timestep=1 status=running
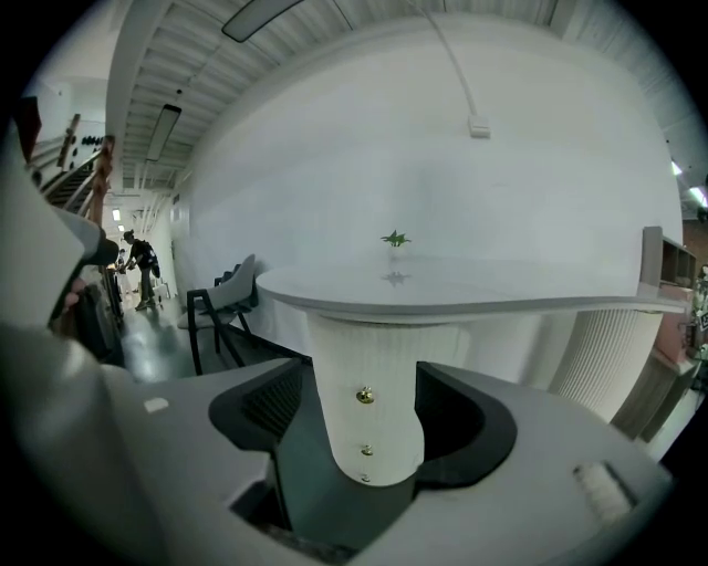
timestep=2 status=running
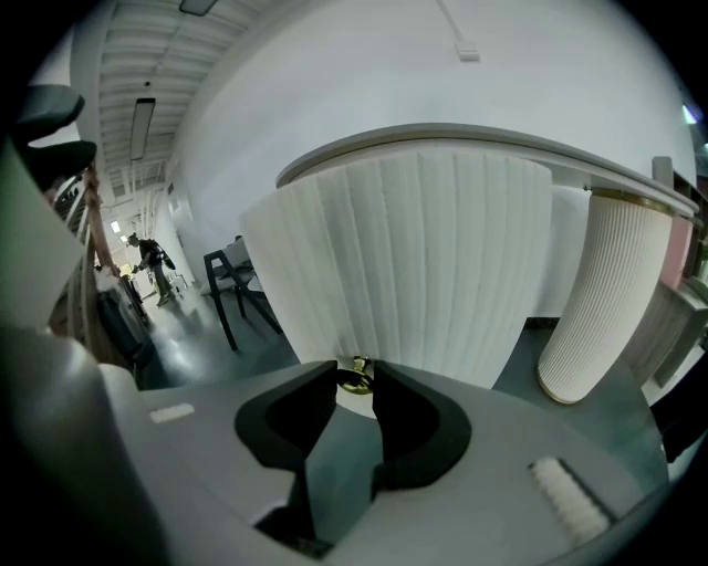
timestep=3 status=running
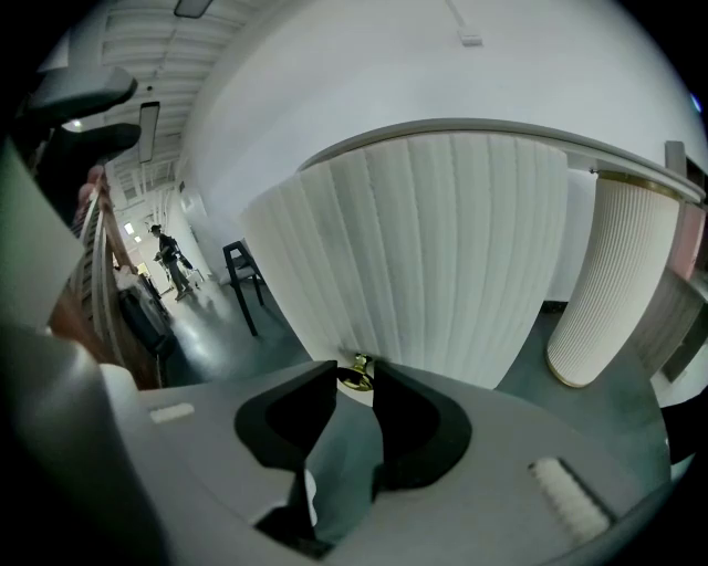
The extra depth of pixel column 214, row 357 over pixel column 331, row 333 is seventy-nine centimetres.
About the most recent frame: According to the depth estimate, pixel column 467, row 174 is six centimetres from the camera.
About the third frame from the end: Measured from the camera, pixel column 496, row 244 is fifty-five centimetres away.
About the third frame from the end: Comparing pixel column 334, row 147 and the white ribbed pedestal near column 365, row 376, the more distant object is pixel column 334, row 147.
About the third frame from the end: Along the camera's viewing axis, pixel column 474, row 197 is fifty-five centimetres out.
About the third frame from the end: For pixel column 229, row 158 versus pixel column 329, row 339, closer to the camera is pixel column 329, row 339.
